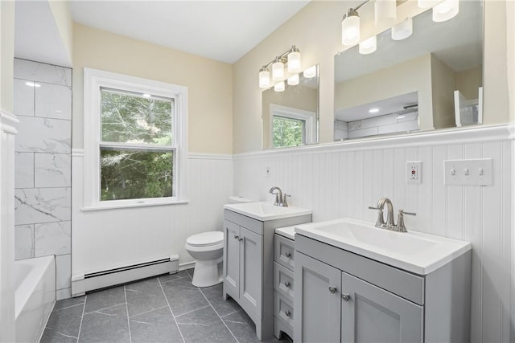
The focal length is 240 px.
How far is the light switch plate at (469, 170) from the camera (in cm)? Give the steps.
Opposite edges: (444, 173), (493, 172)
Real size ≈ 22.8 cm
Size in pixels = √((493 − 444)² + (173 − 172)²) = 49 px
Distance = focal length × real size ÷ size in pixels = 240 × 22.8 ÷ 49 = 111.7 cm
